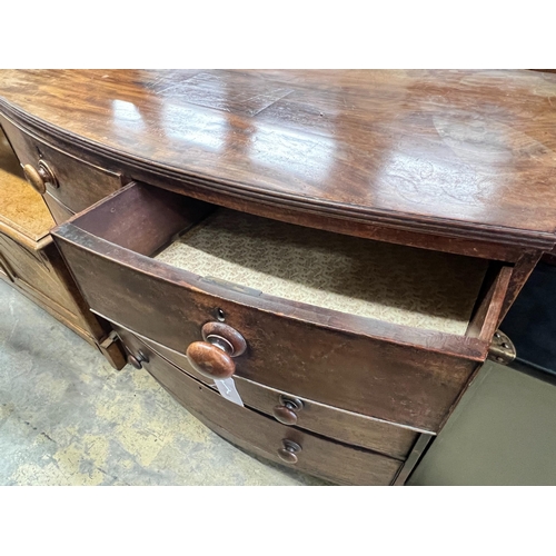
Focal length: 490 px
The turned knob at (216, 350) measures 4.7 centimeters across.
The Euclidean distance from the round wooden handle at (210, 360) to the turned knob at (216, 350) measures 1.2 centimeters.
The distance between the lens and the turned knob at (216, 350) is 47.7 centimeters.
